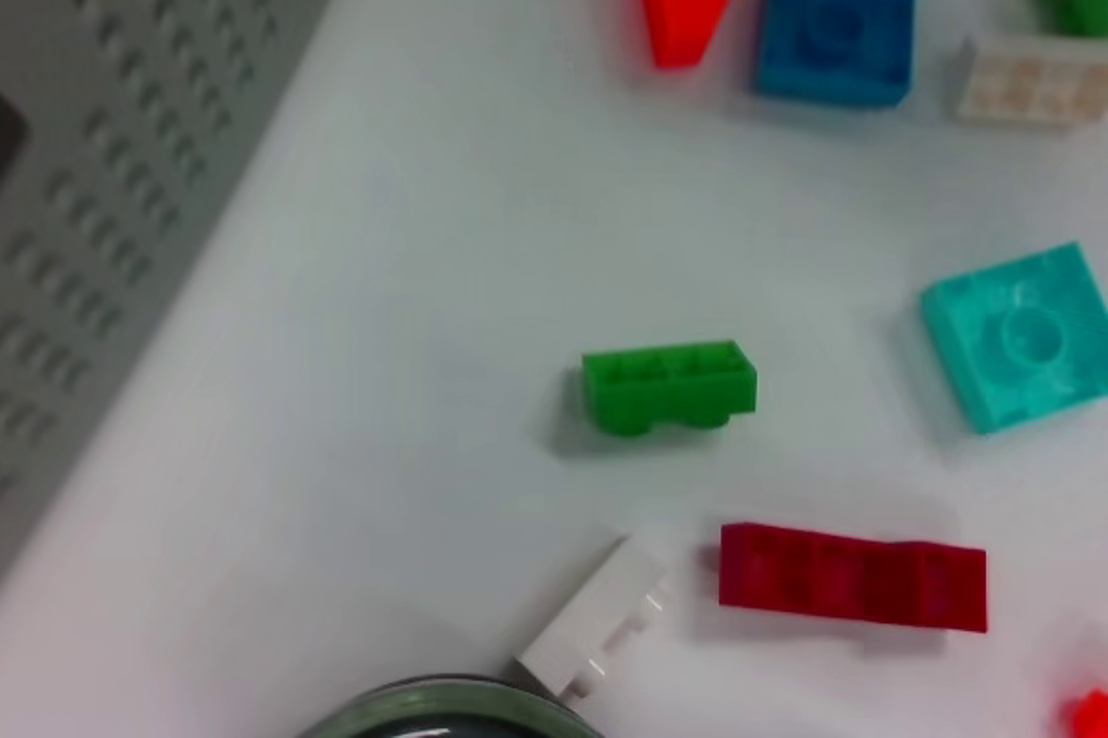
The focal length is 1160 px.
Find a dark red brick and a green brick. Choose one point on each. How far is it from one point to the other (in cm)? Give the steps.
Dark red brick: at (851, 576), depth ≈ 22.2 cm
Green brick: at (668, 388), depth ≈ 22.4 cm
Difference in the image plane ≈ 4.9 cm
Depth difference = 22.4 − 22.2 = 0.2 cm
Straight-line distance = √(difference in the image plane² + depth difference²) = √(4.9² + 0.2²) = 4.9 cm
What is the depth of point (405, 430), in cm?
23.5
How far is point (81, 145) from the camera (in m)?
0.164
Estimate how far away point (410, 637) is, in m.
0.223
